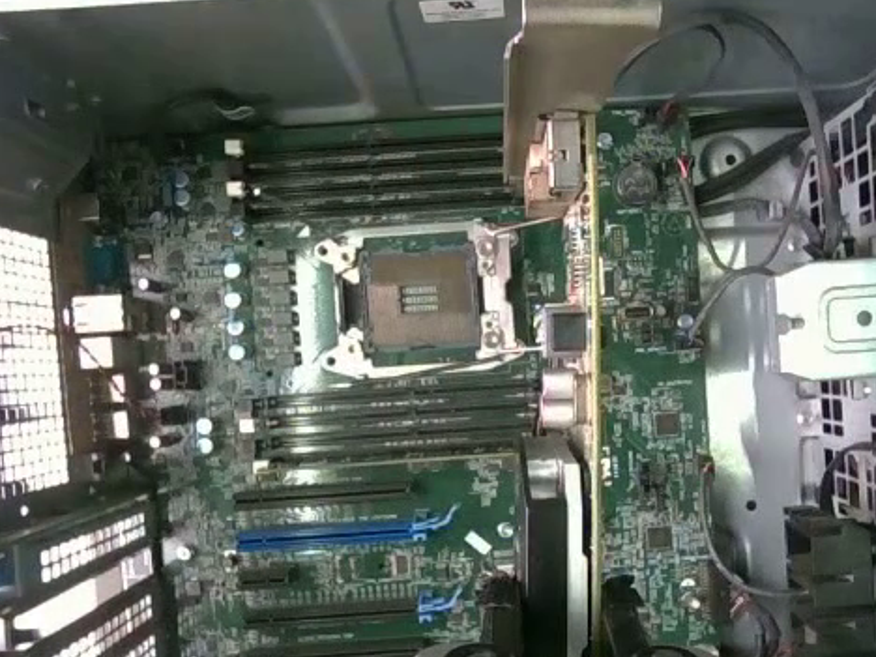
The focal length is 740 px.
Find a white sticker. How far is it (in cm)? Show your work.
Location: (461, 8)
Endpoints: (420, 12), (504, 6)
Size in pixels = √((504 − 420)² + (12 − 6)²) = 84 px
Real size ≈ 3.1 cm
Distance from the camera = focal length × real size / size in pixels = 740 × 3.1 / 84 = 27.3 cm
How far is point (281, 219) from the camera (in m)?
0.372
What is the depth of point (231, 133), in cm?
36.6
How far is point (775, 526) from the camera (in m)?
0.398
